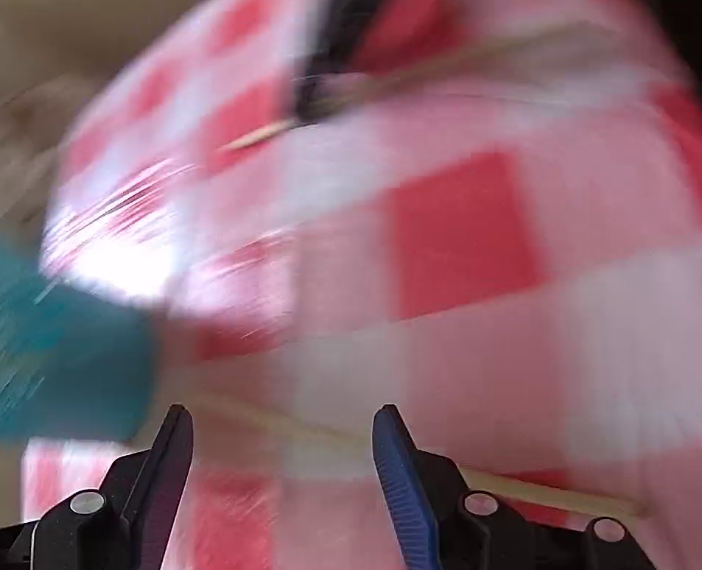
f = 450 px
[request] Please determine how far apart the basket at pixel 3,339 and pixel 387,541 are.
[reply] 7.5 inches.
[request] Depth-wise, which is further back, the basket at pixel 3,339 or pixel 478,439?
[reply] The basket at pixel 3,339.
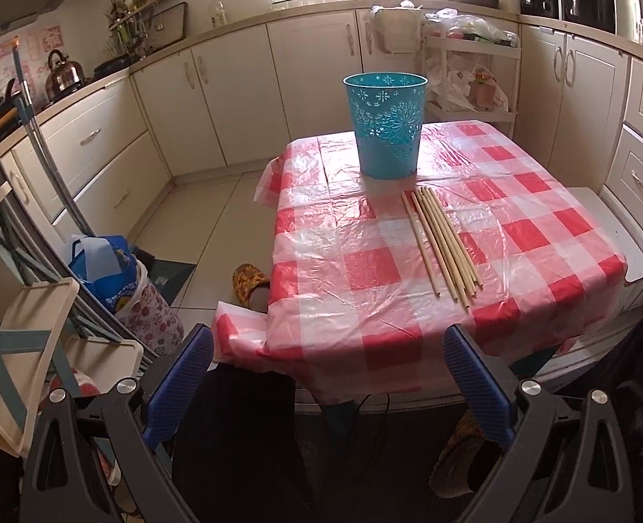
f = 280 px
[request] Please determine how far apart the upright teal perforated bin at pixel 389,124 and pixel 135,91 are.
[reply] 56.2 inches.
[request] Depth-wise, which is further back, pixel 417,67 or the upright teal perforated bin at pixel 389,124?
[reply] Pixel 417,67.
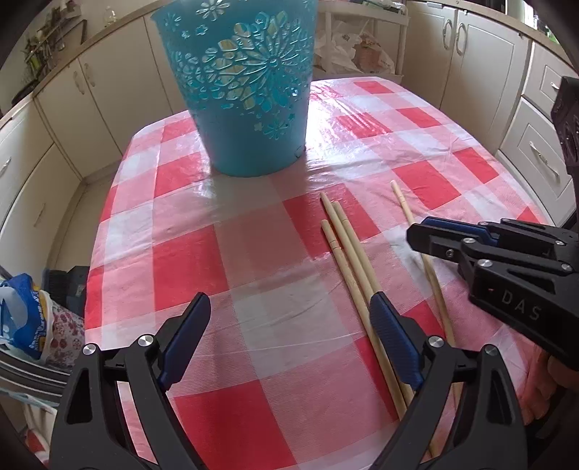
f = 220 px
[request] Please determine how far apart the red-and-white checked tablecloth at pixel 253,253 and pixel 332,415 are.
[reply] 4.5 inches.
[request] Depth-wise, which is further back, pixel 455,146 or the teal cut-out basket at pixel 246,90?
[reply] Pixel 455,146.
